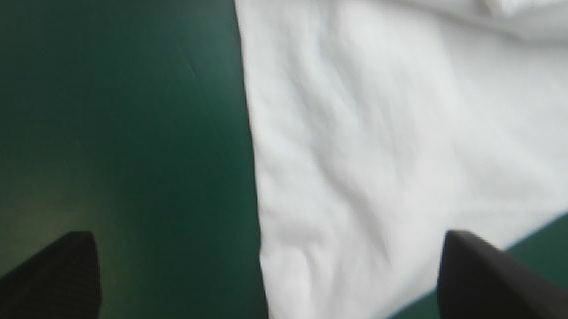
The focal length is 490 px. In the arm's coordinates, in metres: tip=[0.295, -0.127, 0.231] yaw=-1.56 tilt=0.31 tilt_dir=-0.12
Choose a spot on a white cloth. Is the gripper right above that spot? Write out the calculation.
White cloth: pixel (417, 50)
Going straight down, the gripper lands at: (259, 181)
Gap right in the picture: about 0.086 m
Gap up in the picture: about 0.067 m
Picture right, in the arm's axes = (cos(yaw), sin(yaw)) = (cos(-1.56), sin(-1.56)) = (0.011, -1.000)
Picture up, in the arm's axes = (-sin(yaw), cos(yaw)) = (1.000, 0.011)
Move = gap right * picture right + gap up * picture up = 0.086 * (0.011, -1.000) + 0.067 * (1.000, 0.011) = (0.068, -0.085) m
Target = tip + move = (0.295, -0.127) + (0.068, -0.085) = (0.363, -0.212) m
Length of the move = sqrt(0.068^2 + (-0.085)^2) = 0.109 m
Lined up (within 0.02 m)? 0.109 >= 0.02, so no
